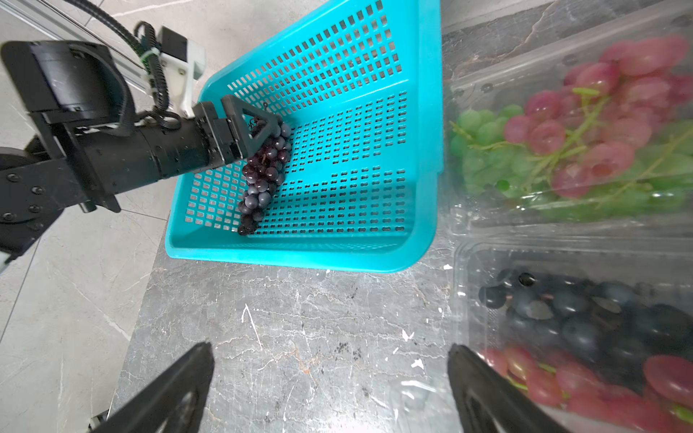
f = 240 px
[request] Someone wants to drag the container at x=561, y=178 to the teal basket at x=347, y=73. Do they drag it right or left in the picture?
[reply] left
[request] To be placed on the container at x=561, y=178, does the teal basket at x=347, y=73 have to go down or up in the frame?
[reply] down
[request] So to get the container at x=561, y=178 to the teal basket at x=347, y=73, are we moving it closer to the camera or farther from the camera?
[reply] farther
